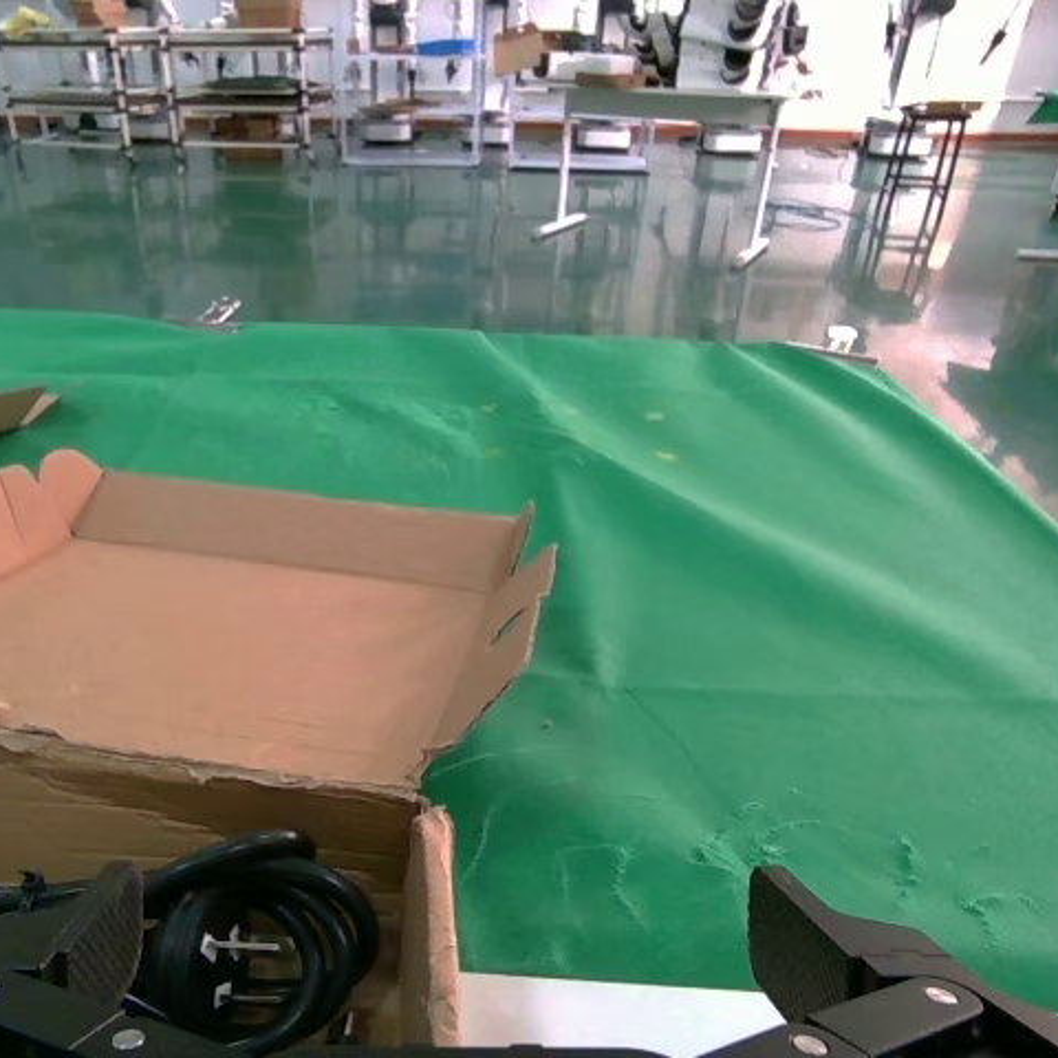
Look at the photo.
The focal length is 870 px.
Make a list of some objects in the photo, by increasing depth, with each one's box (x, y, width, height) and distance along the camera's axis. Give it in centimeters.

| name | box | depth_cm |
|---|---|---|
| open cardboard box | [492, 22, 57, 55] | 312.9 |
| black stool | [875, 101, 106, 137] | 368.7 |
| metal shelf rack | [165, 29, 170, 136] | 420.1 |
| metal shelf rack | [505, 75, 150, 99] | 428.2 |
| metal shelf rack | [337, 0, 152, 168] | 442.6 |

